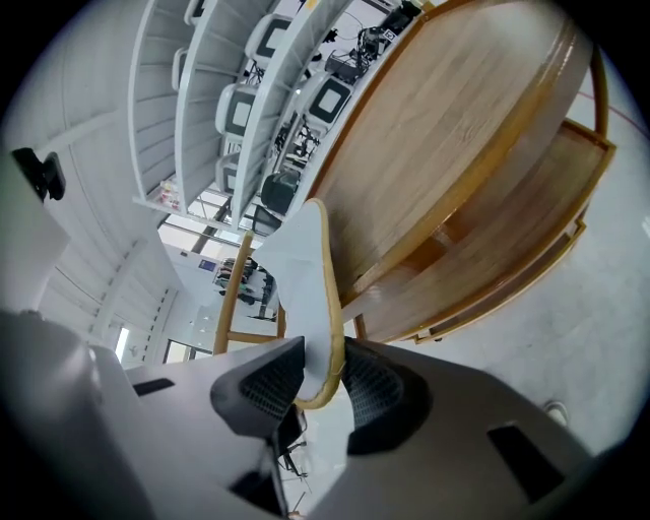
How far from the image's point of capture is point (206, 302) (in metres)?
3.188

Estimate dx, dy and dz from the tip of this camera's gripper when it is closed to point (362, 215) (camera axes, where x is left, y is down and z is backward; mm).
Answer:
(-44, -101, -35)

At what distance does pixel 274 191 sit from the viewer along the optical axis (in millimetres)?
1087

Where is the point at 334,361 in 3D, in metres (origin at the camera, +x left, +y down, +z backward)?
(-0.007, 0.061, -0.090)

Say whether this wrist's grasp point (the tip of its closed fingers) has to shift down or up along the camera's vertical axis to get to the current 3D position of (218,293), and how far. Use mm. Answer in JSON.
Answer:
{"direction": "down", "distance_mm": 651}

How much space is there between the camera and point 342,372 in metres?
0.090

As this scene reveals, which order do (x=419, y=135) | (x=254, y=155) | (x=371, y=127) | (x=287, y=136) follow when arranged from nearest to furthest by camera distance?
(x=419, y=135) < (x=371, y=127) < (x=254, y=155) < (x=287, y=136)

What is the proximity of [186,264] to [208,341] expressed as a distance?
2.254 metres

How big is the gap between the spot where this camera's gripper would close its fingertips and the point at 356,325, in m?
0.332

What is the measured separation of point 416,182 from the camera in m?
0.087

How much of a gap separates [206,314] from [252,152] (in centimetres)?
344.1

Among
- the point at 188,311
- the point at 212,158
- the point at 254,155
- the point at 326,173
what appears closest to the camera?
the point at 326,173

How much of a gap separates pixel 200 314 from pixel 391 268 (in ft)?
12.960

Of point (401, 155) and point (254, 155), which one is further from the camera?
point (254, 155)

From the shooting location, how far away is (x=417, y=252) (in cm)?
6.8

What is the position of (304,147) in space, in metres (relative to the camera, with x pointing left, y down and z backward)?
(0.683, -4.119, -4.609)

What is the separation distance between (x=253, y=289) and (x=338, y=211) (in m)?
4.109

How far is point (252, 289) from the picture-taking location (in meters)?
3.735

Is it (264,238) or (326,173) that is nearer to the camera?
(326,173)

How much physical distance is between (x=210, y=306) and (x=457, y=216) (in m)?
4.281

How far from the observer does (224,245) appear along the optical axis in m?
4.433

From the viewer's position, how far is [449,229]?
0.183ft

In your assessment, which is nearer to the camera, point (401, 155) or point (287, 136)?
point (401, 155)

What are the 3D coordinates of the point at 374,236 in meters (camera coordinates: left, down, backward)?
(-0.041, -0.023, -0.119)

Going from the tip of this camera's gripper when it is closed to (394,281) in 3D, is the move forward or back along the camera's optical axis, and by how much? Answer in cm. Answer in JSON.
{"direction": "back", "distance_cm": 2.0}

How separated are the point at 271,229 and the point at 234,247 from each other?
383.7 centimetres

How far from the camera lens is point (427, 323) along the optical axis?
0.809ft
